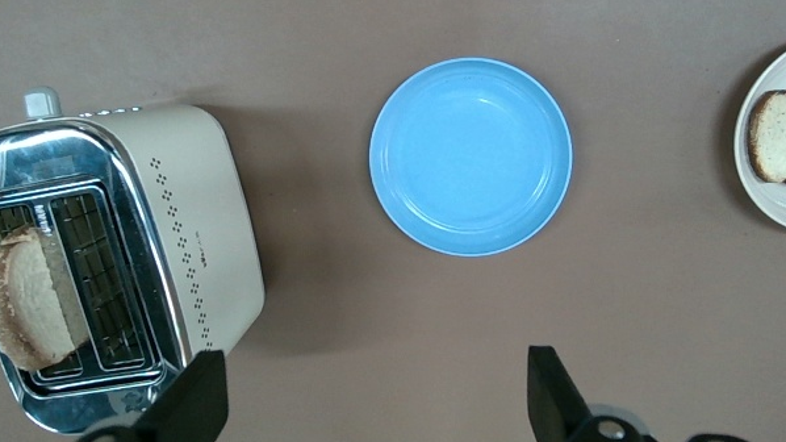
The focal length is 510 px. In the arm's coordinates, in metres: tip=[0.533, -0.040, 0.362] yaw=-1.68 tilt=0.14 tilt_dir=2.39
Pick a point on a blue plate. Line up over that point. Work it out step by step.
Blue plate: at (471, 159)
Where the gripper would land: (432, 156)
Gap right in the image: about 0.040 m
Gap up in the image: about -0.004 m
Image right, in the arm's axes = (cos(yaw), sin(yaw)) = (cos(-1.68), sin(-1.68)) = (-0.109, -0.994)
Image up, in the arm's axes = (-sin(yaw), cos(yaw)) = (0.994, -0.109)
Move = gap right * image right + gap up * image up = 0.040 * (-0.109, -0.994) + (-0.004) * (0.994, -0.109) = (-0.008, -0.039) m
New position = tip + move = (0.533, -0.040) + (-0.008, -0.039) = (0.525, -0.079) m
Length of the move = sqrt((-0.008)^2 + (-0.039)^2) = 0.040 m
Lined up already (within 0.02 m)? 0.040 >= 0.02, so no
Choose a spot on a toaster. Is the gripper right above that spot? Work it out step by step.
Toaster: at (136, 190)
Where the gripper would land: (432, 156)
Gap right in the image: about -0.206 m
Gap up in the image: about 0.008 m (measured in the arm's xy plane; from this camera angle, the point appears below the landing spot)
Image right, in the arm's axes = (cos(yaw), sin(yaw)) = (cos(-1.68), sin(-1.68)) = (-0.109, -0.994)
Image up, in the arm's axes = (-sin(yaw), cos(yaw)) = (0.994, -0.109)
Move = gap right * image right + gap up * image up = -0.206 * (-0.109, -0.994) + 0.008 * (0.994, -0.109) = (0.030, 0.204) m
New position = tip + move = (0.533, -0.040) + (0.030, 0.204) = (0.563, 0.164) m
Length of the move = sqrt(0.030^2 + 0.204^2) = 0.206 m
Lined up (within 0.02 m)? 0.206 >= 0.02, so no
